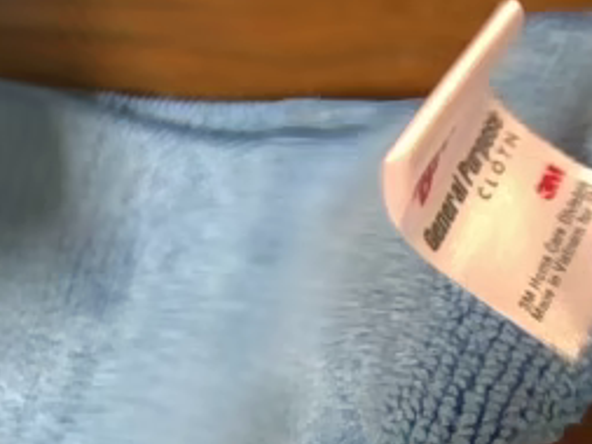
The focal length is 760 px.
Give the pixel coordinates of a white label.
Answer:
[520,206]

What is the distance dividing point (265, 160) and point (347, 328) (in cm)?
5.7

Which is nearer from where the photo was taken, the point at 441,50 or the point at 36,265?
the point at 441,50

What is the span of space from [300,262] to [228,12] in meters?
0.089

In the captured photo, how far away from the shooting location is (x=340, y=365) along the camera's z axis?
0.186 m

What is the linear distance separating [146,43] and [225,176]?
0.060 meters

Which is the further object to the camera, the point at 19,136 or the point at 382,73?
the point at 19,136

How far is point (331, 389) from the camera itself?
186 millimetres

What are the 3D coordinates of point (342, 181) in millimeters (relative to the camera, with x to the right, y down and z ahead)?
(13, -11, 205)

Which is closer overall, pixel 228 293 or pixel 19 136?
pixel 228 293

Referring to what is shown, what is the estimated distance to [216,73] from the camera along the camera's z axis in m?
0.239

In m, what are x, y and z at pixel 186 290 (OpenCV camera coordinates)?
(-0.029, 0.019, 0.216)

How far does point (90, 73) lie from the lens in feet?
0.848

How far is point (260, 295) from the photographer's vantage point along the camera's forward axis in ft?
0.673

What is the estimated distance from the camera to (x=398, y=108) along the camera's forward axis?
0.209m

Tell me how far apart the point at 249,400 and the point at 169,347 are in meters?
0.029

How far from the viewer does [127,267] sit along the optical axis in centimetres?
22.6

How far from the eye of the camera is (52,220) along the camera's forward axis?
0.242 metres

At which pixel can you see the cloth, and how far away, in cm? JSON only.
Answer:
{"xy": [153, 363], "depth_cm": 21.4}
